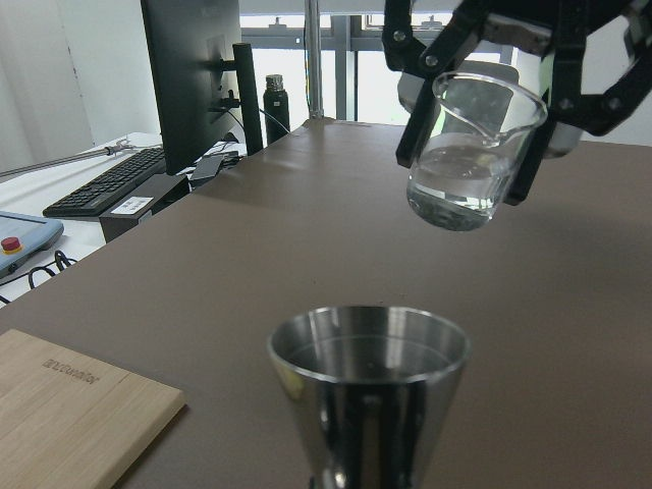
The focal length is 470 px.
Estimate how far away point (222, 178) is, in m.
0.963
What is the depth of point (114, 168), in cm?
126.7
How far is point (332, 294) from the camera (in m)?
0.600
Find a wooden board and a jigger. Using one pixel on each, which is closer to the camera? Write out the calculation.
Wooden board: at (79, 417), depth ≈ 41.6 cm
Jigger: at (368, 372), depth ≈ 17.1 cm
Comparison: 17.1 < 41.6
Answer: jigger
